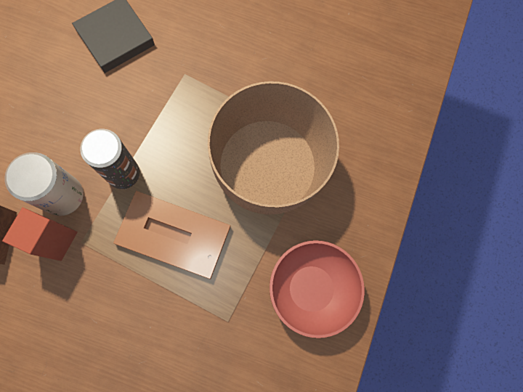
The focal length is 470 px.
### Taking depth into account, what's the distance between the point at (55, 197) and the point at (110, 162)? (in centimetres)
10

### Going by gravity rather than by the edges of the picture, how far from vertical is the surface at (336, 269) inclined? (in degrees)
51

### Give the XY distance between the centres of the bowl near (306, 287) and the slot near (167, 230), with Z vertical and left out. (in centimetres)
24

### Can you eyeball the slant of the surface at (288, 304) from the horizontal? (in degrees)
35

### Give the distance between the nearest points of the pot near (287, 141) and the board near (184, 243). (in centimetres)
3

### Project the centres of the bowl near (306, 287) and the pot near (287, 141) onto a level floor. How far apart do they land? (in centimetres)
21

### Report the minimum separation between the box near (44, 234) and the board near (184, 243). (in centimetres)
6

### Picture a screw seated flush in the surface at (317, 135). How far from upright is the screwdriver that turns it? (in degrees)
82

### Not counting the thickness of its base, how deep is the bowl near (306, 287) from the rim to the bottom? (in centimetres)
5

